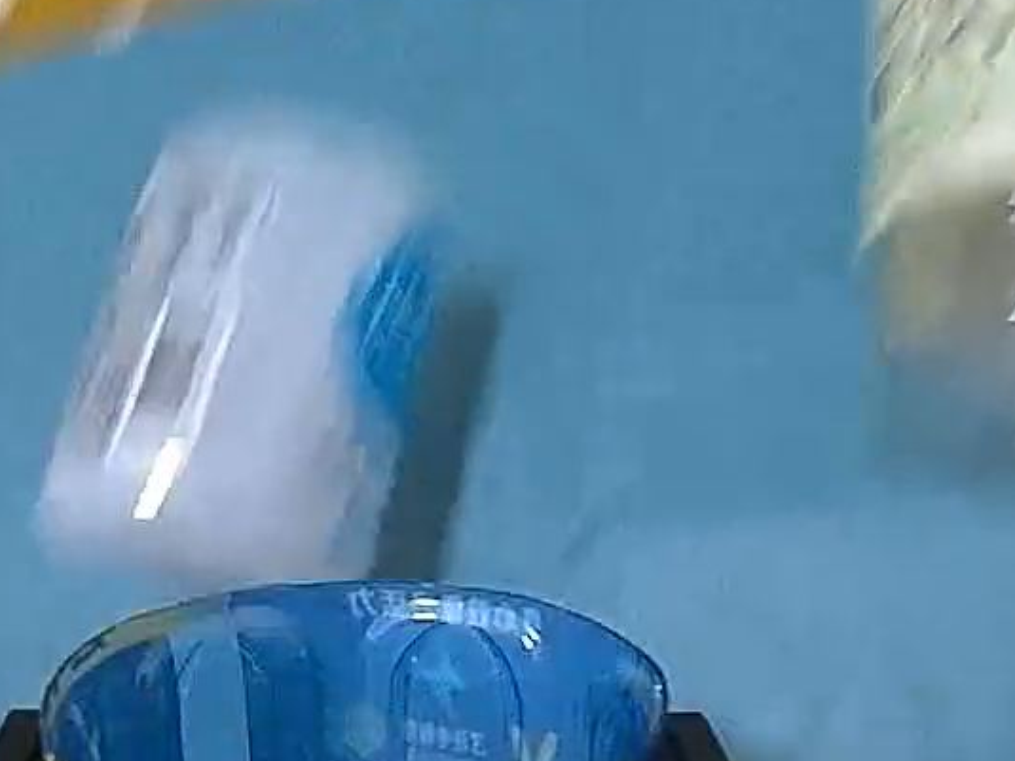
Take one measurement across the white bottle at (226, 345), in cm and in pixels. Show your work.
Real size ≈ 5.7 cm
Endpoints: (101, 313), (412, 393)
Apparent size = √((412 − 101)² + (393 − 313)²) = 321 px
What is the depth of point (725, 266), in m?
0.227
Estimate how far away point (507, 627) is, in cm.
13.3
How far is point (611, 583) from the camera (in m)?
0.210
